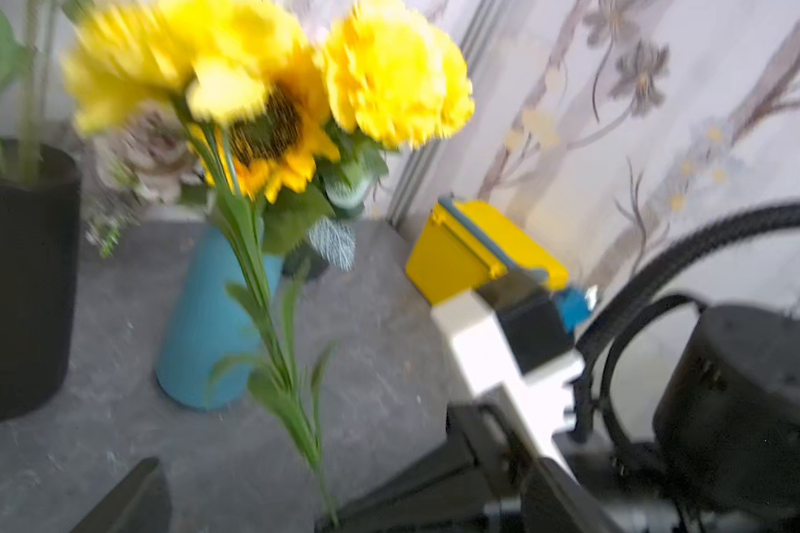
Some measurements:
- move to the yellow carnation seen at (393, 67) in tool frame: 24 mm right, 48 mm up and 162 mm forward.
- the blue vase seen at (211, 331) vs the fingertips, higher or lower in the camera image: Higher.
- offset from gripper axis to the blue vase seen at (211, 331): 117 mm left and 190 mm down.
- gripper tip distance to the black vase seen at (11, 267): 325 mm.
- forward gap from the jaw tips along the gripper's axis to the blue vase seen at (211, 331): 273 mm.
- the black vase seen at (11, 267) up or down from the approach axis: Down.
